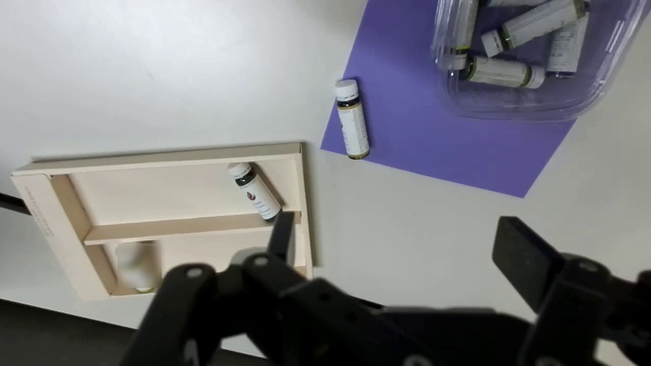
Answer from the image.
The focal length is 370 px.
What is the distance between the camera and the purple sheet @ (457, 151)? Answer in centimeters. about 41.6 cm
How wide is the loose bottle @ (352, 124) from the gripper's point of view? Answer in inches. about 1.0 in
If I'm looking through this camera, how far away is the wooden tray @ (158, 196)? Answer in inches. about 16.4 in
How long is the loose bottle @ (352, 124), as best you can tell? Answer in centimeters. about 8.1 cm
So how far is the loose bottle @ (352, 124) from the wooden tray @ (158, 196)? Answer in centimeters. about 23.1 cm
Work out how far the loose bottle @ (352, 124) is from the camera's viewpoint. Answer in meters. about 0.365 m
